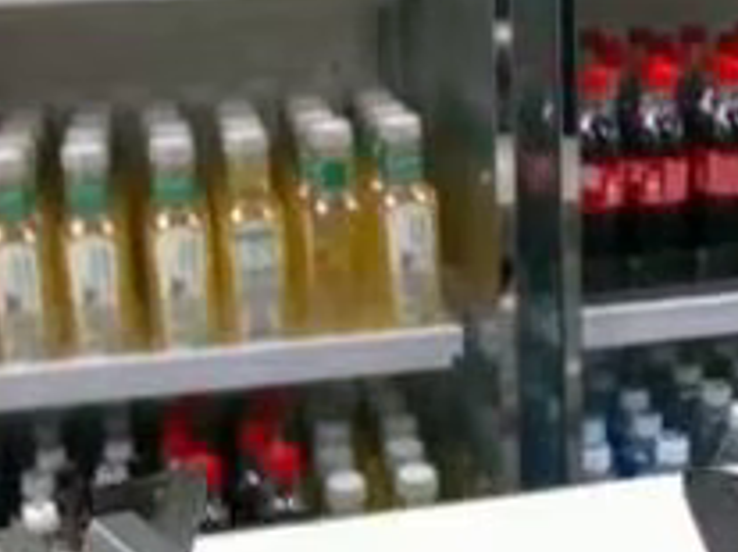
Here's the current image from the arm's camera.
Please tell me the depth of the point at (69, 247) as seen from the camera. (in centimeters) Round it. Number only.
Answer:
105
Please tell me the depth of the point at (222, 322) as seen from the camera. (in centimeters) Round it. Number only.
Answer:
110
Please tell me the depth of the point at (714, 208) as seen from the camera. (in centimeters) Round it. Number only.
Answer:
116
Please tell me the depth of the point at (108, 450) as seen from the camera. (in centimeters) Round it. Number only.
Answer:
122
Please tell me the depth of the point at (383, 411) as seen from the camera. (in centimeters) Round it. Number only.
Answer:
130
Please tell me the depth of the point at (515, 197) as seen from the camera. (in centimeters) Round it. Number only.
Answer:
102
